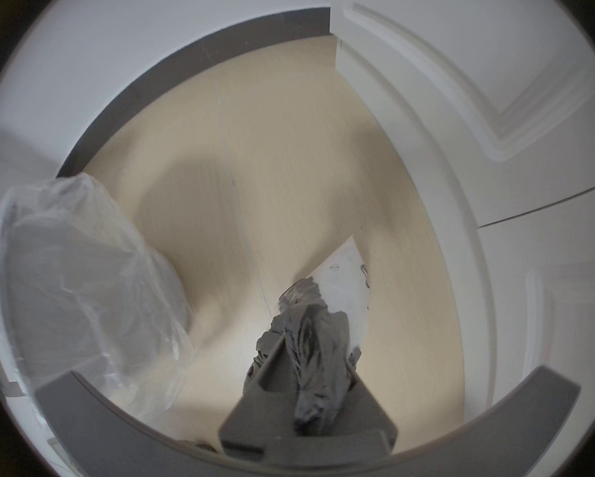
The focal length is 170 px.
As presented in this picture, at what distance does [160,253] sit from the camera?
0.245 meters

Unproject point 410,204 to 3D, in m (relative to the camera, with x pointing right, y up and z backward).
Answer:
(0.166, 0.050, -0.217)

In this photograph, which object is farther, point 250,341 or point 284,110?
point 284,110

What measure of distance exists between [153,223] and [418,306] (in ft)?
1.480

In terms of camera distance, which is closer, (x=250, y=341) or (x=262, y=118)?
(x=250, y=341)

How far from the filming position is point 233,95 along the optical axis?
279mm

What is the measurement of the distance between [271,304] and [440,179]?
267mm

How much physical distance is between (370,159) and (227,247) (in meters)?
0.250

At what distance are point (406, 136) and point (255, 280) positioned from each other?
28.9 centimetres

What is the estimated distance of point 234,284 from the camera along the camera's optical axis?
0.227 metres

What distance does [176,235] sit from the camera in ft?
0.806

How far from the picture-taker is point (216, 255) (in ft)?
0.769

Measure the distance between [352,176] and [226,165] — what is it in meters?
0.199

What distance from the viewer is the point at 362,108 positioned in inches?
9.69

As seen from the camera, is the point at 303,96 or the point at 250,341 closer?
the point at 250,341

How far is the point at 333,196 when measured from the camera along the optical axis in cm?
23.0

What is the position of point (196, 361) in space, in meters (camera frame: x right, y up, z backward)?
(-0.163, -0.196, -0.214)

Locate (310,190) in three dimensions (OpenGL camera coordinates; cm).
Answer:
(1.8, 6.8, -23.4)

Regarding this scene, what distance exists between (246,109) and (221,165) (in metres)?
0.128

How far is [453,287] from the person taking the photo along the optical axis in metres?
0.188

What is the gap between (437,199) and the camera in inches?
7.10
